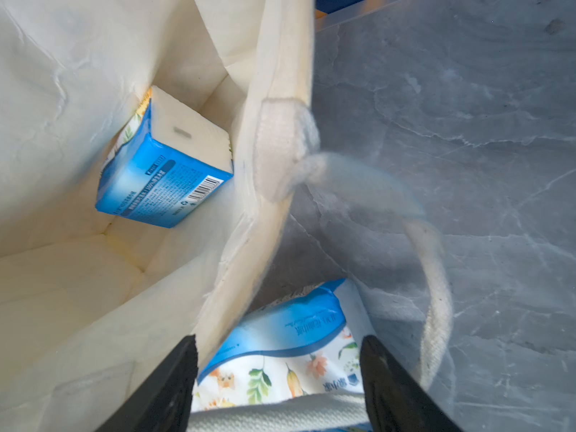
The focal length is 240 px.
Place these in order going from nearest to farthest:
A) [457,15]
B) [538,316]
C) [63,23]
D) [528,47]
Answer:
[63,23], [538,316], [528,47], [457,15]

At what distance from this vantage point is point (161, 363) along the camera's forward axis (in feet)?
0.25

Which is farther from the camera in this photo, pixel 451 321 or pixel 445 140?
pixel 445 140

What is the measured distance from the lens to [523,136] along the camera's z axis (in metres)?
0.22

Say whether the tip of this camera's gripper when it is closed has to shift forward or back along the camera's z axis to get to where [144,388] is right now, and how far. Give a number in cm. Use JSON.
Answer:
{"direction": "back", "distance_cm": 2.9}

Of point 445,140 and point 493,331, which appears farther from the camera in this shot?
point 445,140

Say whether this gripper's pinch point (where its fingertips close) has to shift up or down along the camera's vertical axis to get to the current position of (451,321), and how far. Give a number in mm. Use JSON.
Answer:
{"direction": "down", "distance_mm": 34}

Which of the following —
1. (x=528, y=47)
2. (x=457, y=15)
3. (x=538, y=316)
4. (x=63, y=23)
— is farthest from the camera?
(x=457, y=15)

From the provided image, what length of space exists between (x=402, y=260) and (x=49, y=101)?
31.7 centimetres

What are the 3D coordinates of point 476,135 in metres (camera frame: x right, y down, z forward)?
(0.174, -0.069, 0.229)

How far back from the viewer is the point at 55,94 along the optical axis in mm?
172

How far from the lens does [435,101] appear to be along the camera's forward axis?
247mm

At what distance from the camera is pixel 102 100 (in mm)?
197

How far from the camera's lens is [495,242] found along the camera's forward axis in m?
0.21

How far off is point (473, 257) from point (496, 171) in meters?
0.07

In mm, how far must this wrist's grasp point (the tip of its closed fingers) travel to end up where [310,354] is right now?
78

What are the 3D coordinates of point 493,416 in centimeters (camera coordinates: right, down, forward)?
(15.9, 14.5, 19.7)

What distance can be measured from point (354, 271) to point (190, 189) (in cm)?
18.3

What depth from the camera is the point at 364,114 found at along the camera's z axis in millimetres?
272

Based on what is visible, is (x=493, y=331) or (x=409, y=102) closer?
(x=493, y=331)

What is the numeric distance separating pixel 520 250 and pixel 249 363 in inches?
9.13

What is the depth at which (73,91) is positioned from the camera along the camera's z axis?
6.99 inches

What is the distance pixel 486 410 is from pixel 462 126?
22.5 cm

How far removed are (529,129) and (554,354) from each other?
168 mm

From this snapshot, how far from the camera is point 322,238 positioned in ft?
0.88

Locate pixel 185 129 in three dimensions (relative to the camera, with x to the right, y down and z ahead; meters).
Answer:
(-0.093, -0.074, 0.216)

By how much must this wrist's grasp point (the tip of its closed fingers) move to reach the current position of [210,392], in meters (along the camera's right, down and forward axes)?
(-0.057, 0.077, 0.089)
